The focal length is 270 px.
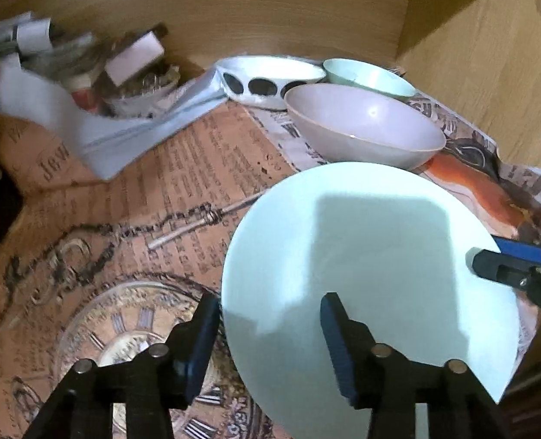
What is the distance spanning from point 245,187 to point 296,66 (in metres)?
0.242

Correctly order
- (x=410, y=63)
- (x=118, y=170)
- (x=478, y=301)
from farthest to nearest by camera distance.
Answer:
1. (x=410, y=63)
2. (x=118, y=170)
3. (x=478, y=301)

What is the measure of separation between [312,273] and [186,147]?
178 mm

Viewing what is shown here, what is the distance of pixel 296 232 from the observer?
0.152 m

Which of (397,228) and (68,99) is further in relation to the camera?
(68,99)

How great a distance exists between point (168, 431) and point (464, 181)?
1.065ft

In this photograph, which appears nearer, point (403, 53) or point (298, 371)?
point (298, 371)

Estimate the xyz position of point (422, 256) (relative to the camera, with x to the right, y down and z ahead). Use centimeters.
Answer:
(10.1, 2.3, 15.4)

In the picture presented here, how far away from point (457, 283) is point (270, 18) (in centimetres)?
39.8

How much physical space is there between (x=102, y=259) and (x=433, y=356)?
0.218 meters

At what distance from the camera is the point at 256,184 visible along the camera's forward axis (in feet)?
0.698

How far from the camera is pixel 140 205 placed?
0.629 feet

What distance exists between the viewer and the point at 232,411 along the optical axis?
0.102 m

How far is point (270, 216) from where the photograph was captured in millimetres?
147

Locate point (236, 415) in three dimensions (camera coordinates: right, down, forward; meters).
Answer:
(-0.017, 0.093, 0.101)

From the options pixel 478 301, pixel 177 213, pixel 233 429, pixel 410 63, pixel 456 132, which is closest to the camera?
pixel 233 429

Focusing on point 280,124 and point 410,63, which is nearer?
point 280,124

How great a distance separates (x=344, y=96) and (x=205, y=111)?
0.160m

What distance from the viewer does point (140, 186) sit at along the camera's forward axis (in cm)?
20.6

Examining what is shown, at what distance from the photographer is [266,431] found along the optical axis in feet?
0.316

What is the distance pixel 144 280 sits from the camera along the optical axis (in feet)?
0.488

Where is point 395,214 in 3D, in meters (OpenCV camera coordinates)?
(0.084, -0.004, 0.165)

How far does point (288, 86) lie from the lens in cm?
26.4
